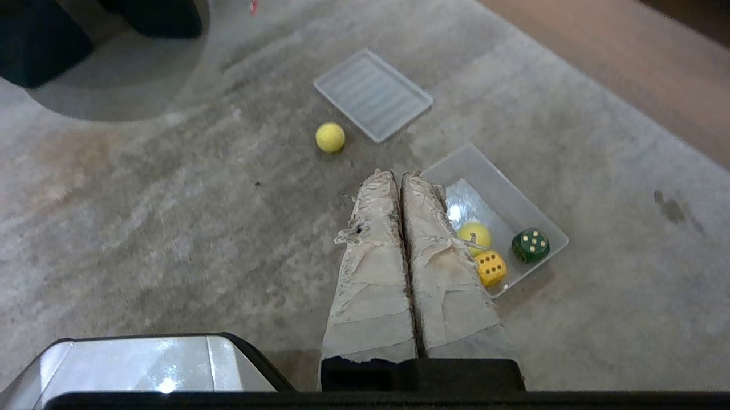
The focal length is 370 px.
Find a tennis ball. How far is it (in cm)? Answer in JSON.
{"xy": [331, 132], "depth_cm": 81.1}
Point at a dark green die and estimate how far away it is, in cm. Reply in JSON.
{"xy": [531, 244], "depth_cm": 64.9}
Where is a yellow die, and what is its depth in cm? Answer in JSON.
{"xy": [490, 262], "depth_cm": 63.9}
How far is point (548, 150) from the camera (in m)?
0.795
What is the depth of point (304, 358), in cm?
65.7
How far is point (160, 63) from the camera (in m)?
1.071
